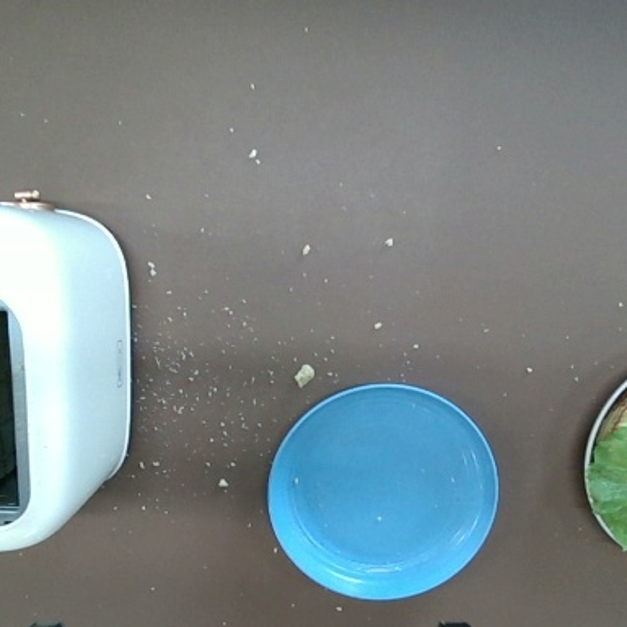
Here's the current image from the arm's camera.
* **the blue plate width, estimated:** 7.7 inches
* **greater camera distance (the blue plate, the toaster):** the blue plate
